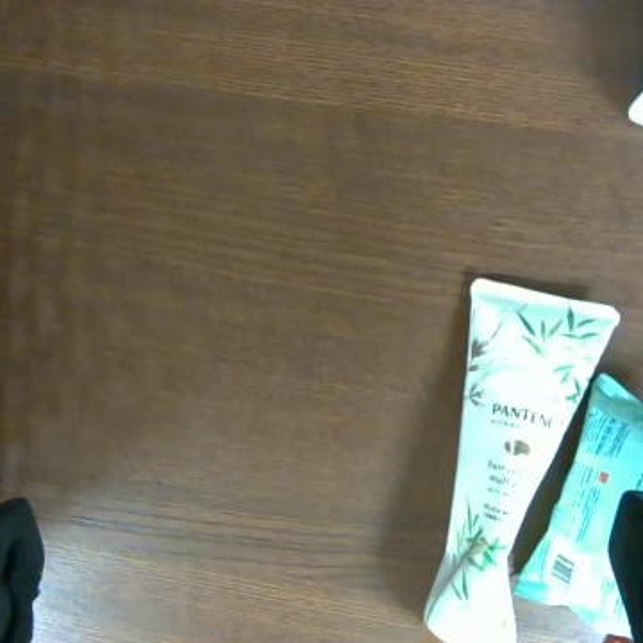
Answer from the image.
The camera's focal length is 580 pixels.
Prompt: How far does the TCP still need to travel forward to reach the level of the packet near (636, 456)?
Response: Around 157 mm.

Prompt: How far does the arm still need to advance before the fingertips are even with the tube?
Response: Around 199 mm.

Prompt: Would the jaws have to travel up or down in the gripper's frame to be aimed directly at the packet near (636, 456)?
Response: Down.

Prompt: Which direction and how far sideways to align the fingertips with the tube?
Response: Right: 108 mm.

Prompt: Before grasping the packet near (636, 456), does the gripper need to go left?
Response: No.

